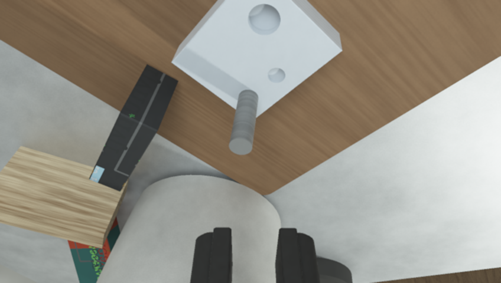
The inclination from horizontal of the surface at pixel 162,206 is 85 degrees.
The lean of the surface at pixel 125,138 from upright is 90 degrees.
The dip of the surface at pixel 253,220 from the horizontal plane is 85 degrees.
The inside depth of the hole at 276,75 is 3 millimeters.
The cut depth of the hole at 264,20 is 7 millimeters.
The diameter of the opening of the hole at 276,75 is 10 millimeters.
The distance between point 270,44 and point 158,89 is 77 millimeters.
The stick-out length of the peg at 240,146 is 42 millimeters.
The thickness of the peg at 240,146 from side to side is 12 millimeters.
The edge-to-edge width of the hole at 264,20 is 17 millimeters.
